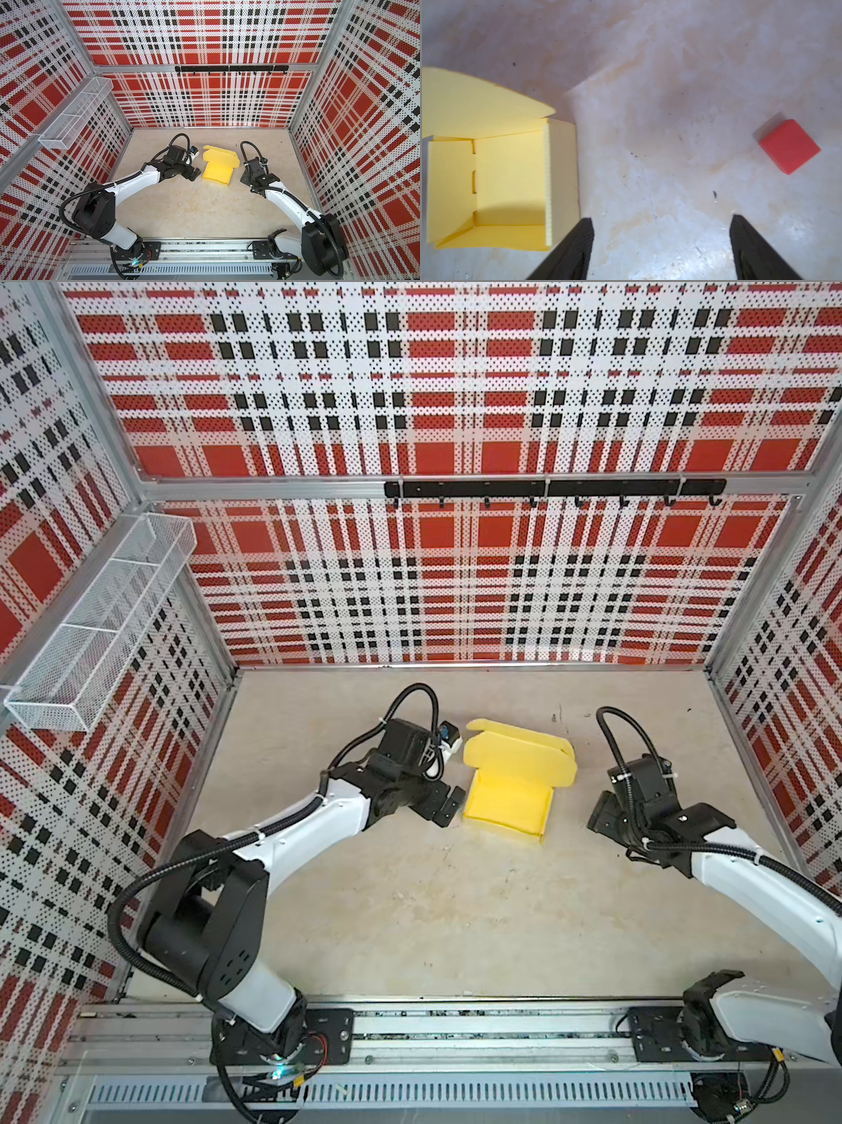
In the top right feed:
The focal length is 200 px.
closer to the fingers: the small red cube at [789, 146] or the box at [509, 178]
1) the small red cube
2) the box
1
